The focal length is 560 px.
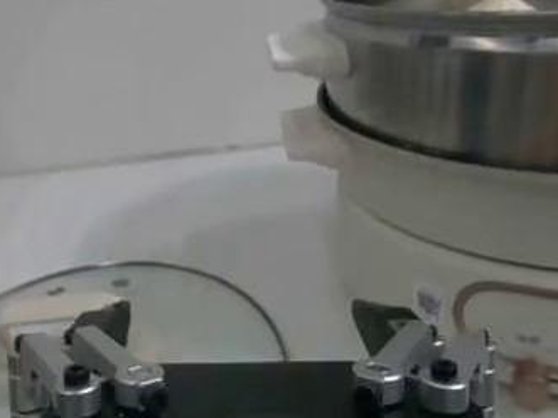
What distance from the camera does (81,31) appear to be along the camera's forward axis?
0.623m

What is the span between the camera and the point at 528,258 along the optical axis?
30.5 cm

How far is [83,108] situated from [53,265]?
246 mm

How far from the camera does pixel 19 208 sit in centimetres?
60.8

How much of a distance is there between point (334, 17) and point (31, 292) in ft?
1.084

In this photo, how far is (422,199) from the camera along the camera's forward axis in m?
0.322

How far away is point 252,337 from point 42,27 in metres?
0.454

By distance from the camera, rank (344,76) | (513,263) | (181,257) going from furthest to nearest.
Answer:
(181,257) > (344,76) > (513,263)

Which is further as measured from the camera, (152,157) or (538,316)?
(152,157)

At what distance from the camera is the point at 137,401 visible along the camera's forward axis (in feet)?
0.496

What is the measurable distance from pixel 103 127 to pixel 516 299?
526 mm

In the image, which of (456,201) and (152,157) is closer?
(456,201)

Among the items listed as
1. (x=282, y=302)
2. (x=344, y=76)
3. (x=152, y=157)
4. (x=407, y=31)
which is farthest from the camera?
(x=152, y=157)

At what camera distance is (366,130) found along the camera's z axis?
33.4 centimetres

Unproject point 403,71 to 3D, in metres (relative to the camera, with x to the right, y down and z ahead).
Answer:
(0.064, -0.072, 0.296)

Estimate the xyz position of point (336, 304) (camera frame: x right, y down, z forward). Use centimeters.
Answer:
(4.1, 7.1, 42.9)

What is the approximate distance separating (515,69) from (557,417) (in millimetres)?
198

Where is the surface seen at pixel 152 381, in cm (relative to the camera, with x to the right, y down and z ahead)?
(-3.5, 4.8, 15.3)

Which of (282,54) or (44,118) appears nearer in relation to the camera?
(282,54)

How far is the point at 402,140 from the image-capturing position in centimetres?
31.3

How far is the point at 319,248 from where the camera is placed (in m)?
0.499

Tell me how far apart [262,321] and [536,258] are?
0.614 ft

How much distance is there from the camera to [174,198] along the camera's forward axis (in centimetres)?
60.6
